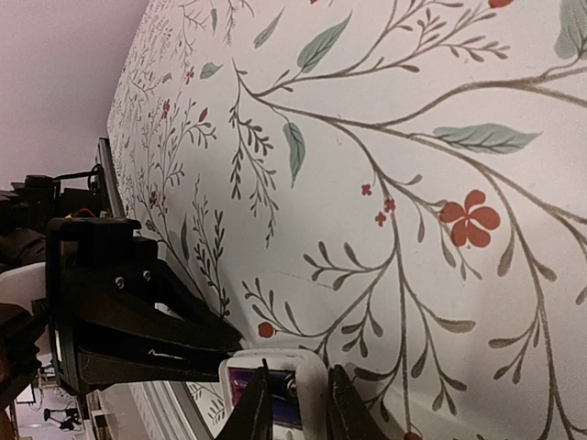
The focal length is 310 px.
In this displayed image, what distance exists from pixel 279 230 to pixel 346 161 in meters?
0.04

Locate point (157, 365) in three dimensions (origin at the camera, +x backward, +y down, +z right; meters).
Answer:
(-0.123, 0.067, -0.063)

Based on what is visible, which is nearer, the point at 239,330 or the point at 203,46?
the point at 239,330

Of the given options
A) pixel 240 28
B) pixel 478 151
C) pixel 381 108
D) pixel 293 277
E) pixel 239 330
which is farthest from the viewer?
pixel 240 28

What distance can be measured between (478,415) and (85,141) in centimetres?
70.9

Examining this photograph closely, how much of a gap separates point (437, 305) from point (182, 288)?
0.13 meters

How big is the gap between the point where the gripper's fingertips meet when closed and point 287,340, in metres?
0.02

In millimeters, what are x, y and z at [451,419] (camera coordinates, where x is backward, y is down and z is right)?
(-67, 56, 44)

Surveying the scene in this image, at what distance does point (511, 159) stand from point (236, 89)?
138 millimetres

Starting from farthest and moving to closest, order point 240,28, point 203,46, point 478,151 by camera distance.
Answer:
point 203,46 → point 240,28 → point 478,151

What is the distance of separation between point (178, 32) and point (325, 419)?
0.32 metres

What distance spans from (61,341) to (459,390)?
172 mm

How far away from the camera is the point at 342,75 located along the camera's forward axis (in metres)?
0.10

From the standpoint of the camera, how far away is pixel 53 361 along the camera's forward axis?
0.13 meters

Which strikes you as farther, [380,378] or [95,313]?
[95,313]

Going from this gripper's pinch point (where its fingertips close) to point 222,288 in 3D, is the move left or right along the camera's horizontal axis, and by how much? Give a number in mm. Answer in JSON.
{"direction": "left", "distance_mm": 38}

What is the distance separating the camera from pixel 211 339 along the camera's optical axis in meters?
0.13

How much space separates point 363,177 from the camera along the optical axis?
0.10 meters

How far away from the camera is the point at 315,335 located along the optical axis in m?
0.11

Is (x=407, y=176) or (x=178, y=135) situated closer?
(x=407, y=176)

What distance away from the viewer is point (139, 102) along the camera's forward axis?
31.7 cm

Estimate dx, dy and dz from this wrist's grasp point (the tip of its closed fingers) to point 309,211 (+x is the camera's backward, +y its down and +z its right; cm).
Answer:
(-2.0, -5.5, 0.4)

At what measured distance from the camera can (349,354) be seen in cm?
9.5

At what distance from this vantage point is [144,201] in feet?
0.85

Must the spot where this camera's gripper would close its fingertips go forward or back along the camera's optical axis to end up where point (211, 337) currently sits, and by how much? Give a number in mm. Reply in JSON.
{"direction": "forward", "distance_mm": 37}

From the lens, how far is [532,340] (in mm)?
56

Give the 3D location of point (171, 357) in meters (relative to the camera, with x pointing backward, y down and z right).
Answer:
(-0.128, 0.065, -0.057)
